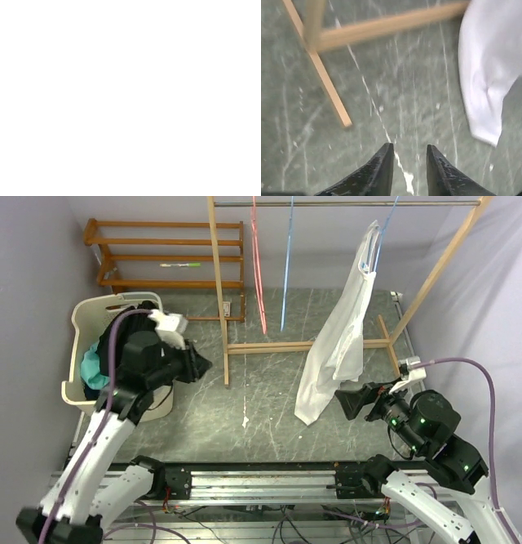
Query: Estimate depth: the point at (475,179). I need it in m.
Result: 0.450
Query: Need depth of the point at (277,138) from the camera. I need it in m.
Result: 0.366
Query: Measure how far the point at (277,138) and the point at (275,39) are from each other. I need it in m.
Result: 0.157
Query: For this image, determine the depth of the point at (275,39). I need it in m.
Result: 0.414
Query: How far is the point at (299,70) from me, looking through this camera in m?
Result: 0.410
